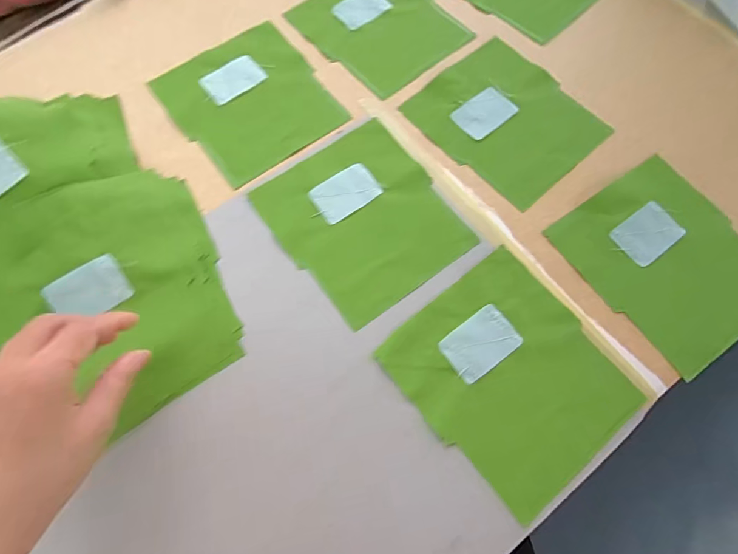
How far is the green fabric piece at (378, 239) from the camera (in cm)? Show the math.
Opposite edges: (317, 152), (416, 289)
True size ~ 15.6 cm
Size in the image = sqrt((416 - 317)**2 + (289 - 152)**2) = 169 px
Focal length ~ 410 px
Depth = focal length * true size / size in the image = 410 * 15.6 / 169 = 37.8 cm
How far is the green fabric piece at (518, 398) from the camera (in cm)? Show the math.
Opposite edges: (432, 300), (587, 464)
True size ~ 18.1 cm
Size in the image = sqrt((587 - 432)**2 + (464 - 300)**2) = 226 px
Depth = focal length * true size / size in the image = 410 * 18.1 / 226 = 32.8 cm
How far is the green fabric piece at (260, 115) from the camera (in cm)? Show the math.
Opposite edges: (184, 135), (306, 60)
True size ~ 14.7 cm
Size in the image = sqrt((306 - 184)**2 + (135 - 60)**2) = 143 px
Depth = focal length * true size / size in the image = 410 * 14.7 / 143 = 42.1 cm
